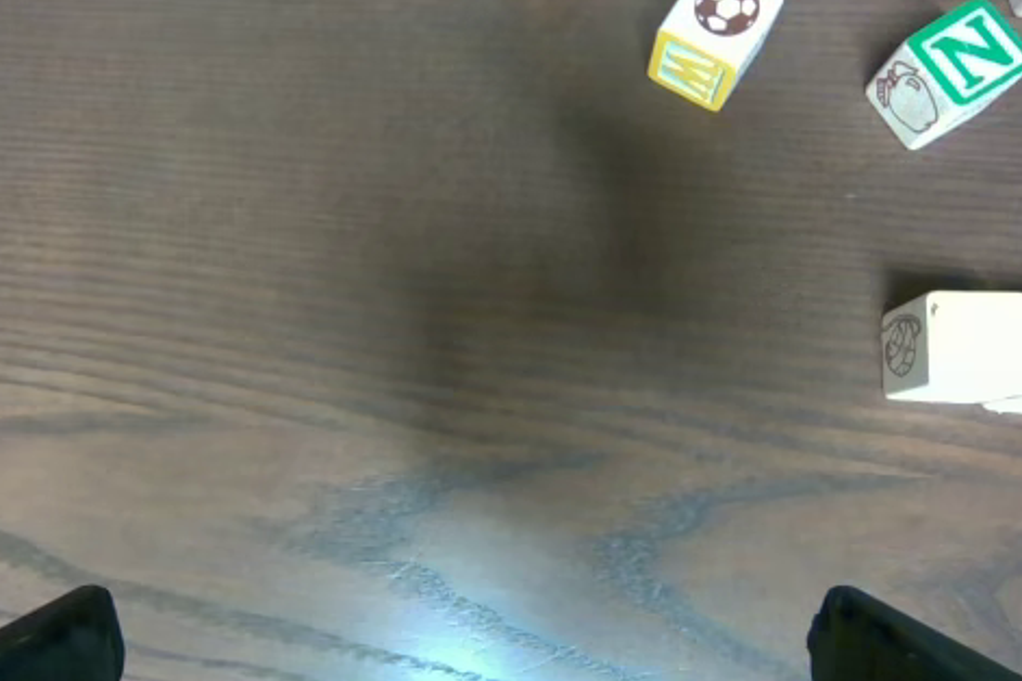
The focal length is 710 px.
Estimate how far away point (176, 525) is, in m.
0.259
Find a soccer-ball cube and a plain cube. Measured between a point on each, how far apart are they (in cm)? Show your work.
Soccer-ball cube: pixel (721, 20), depth ≈ 23.0 cm
Plain cube: pixel (957, 335), depth ≈ 20.7 cm
Difference in the image plane ≈ 12.2 cm
Depth difference = 23.0 − 20.7 = 2.3 cm
Distance = √(difference in the image plane² + depth difference²) = √(12.2² + 2.3²) = 12.4 cm
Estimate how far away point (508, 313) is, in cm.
25.6
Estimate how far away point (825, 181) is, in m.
0.249
